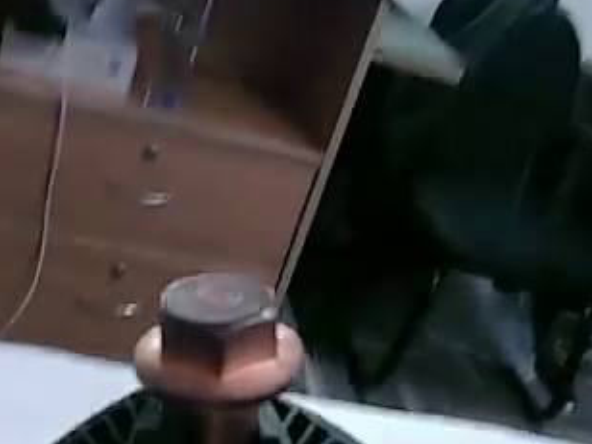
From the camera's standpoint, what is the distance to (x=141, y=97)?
1196 mm

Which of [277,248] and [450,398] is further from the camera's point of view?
[450,398]

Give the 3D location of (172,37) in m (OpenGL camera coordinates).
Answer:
(-0.165, 0.245, -1.160)

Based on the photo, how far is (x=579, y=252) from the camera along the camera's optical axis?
5.999 feet

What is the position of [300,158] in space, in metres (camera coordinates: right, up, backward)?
(0.007, 0.089, -1.221)

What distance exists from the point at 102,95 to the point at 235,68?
299mm

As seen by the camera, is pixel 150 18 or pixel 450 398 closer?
pixel 150 18

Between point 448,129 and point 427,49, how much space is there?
0.345 meters

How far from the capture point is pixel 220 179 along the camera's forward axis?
1.213m

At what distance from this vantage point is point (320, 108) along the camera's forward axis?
127.5cm

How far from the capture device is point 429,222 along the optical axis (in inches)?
68.72

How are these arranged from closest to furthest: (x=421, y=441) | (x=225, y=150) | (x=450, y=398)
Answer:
(x=421, y=441), (x=225, y=150), (x=450, y=398)

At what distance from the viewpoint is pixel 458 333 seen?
207.9 centimetres

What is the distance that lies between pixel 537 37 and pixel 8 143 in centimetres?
125.6

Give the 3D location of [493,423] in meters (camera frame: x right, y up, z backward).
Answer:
(0.401, -0.412, -1.771)

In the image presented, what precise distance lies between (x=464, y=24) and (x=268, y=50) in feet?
2.569

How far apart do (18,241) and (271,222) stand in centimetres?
36.0

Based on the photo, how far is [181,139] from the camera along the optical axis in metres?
1.178

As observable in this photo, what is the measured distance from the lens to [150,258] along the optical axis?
4.098 ft

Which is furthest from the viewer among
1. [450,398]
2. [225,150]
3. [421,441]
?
[450,398]

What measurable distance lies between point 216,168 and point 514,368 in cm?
109.6

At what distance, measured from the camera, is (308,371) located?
5.738ft
